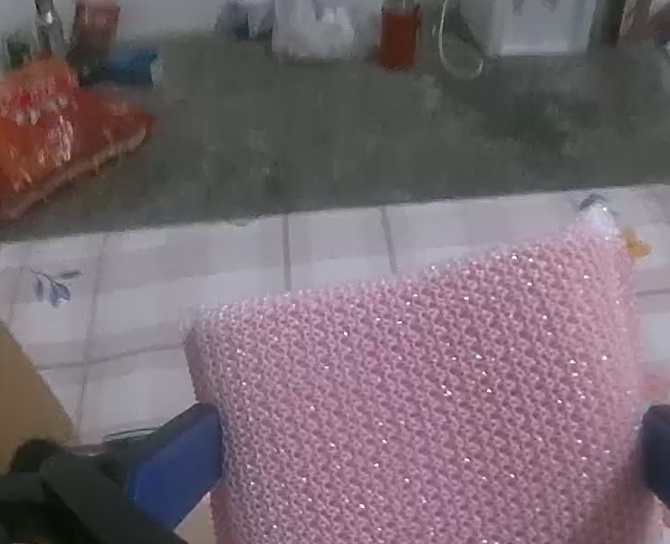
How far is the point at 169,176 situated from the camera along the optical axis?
4.055 feet

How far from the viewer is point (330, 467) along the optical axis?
0.414 ft

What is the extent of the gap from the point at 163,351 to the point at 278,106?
1.008 m

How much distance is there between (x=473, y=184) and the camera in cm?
118.3

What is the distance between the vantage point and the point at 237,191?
1.197 m

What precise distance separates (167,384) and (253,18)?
51.11 inches

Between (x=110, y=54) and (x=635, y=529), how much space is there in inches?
64.48

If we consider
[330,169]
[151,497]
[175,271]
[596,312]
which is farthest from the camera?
[330,169]

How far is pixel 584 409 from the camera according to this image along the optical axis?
12.1 cm

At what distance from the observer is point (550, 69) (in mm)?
1437

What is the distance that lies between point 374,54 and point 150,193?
2.019 feet

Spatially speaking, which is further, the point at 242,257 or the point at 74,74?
the point at 74,74

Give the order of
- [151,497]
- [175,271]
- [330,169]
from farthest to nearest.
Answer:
[330,169]
[175,271]
[151,497]

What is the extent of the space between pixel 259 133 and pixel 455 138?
38.2 cm

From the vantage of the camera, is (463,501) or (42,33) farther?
(42,33)

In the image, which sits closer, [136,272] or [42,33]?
[136,272]

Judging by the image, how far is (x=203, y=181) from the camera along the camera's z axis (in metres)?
1.222

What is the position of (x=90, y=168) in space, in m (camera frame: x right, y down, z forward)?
(-0.469, -0.191, 1.230)

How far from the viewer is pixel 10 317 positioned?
47.8cm

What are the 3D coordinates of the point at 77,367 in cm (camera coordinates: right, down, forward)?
(-17.9, 6.6, 44.2)

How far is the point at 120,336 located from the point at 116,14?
52.26 inches

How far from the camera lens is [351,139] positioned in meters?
1.281

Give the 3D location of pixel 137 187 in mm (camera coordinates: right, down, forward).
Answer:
(-369, -152, 1218)
